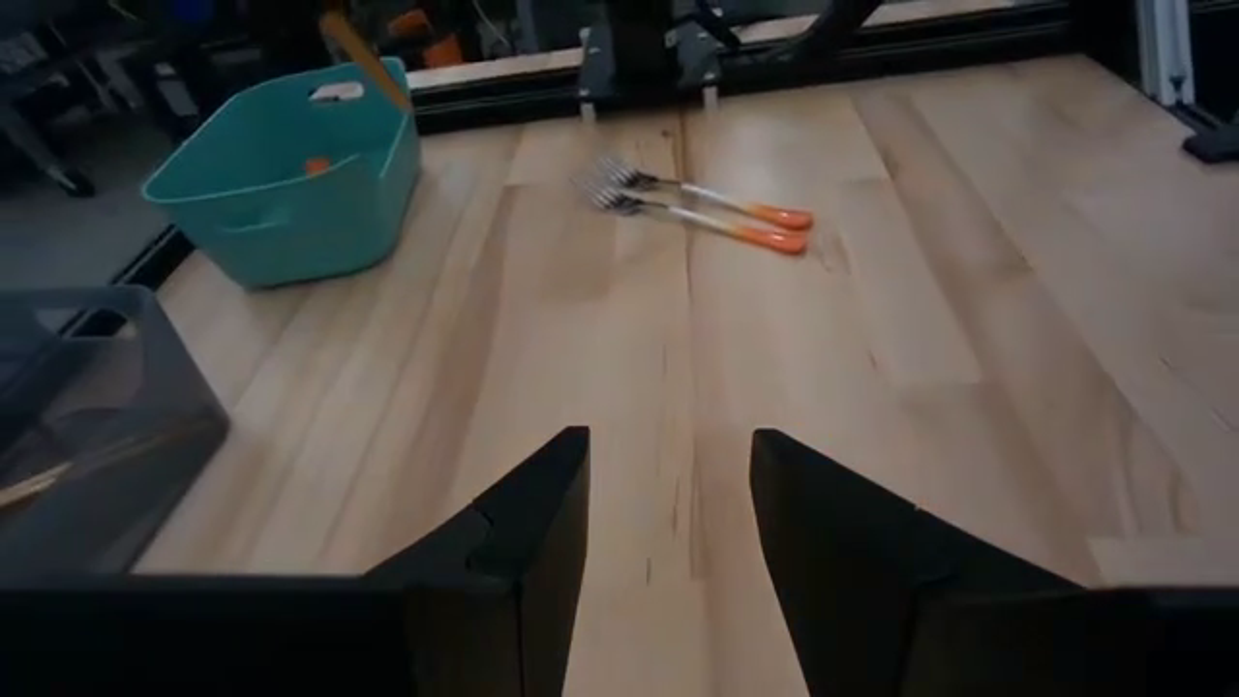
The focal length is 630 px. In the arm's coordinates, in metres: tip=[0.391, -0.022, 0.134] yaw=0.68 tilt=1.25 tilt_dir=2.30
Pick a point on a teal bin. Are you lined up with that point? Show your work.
Teal bin: at (291, 225)
Spot straight below the gripper: below the image
Error right in the image ≈ -0.230 m
Error up in the image ≈ 0.279 m
Image right, in the arm's axes = (cos(yaw), sin(yaw)) = (cos(0.68), sin(0.68)) = (0.778, 0.629)
Image up, in the arm's axes = (-sin(yaw), cos(yaw)) = (-0.629, 0.778)
Move = error right * image right + error up * image up = -0.230 * (0.778, 0.629) + 0.279 * (-0.629, 0.778) = (-0.354, 0.072) m
Target = tip + move = (0.391, -0.022) + (-0.354, 0.072) = (0.037, 0.050) m
Distance to move = sqrt((-0.354)^2 + 0.072^2) = 0.361 m
Lined up (within 0.02 m)? 0.361 >= 0.02, so no
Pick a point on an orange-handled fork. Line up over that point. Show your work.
Orange-handled fork: at (622, 175)
Spot straight below the gripper: below the image
Error right in the image ≈ -0.028 m
Error up in the image ≈ 0.375 m
Image right, in the arm's axes = (cos(yaw), sin(yaw)) = (cos(0.68), sin(0.68)) = (0.778, 0.629)
Image up, in the arm's axes = (-sin(yaw), cos(yaw)) = (-0.629, 0.778)
Move = error right * image right + error up * image up = -0.028 * (0.778, 0.629) + 0.375 * (-0.629, 0.778) = (-0.258, 0.274) m
Target = tip + move = (0.391, -0.022) + (-0.258, 0.274) = (0.133, 0.252) m
Distance to move = sqrt((-0.258)^2 + 0.274^2) = 0.376 m
Lined up before the move (within 0.02 m)? 0.376 >= 0.02, so no
